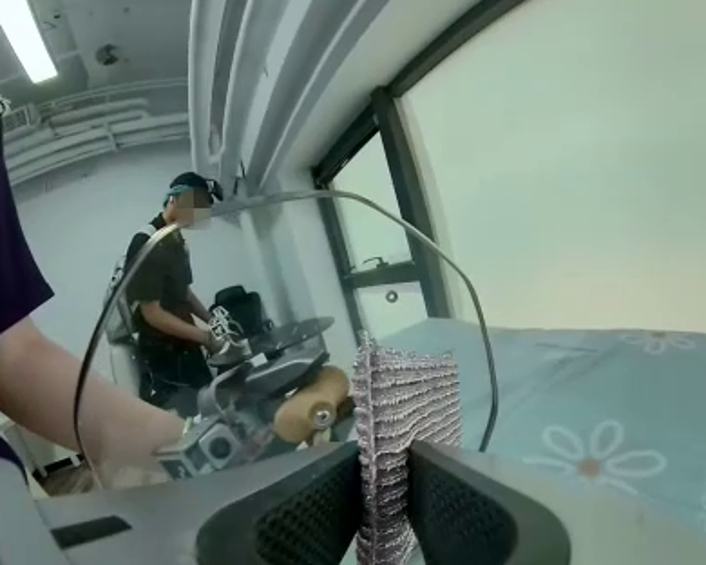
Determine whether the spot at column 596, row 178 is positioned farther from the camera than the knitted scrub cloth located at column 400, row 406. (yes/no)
Yes.
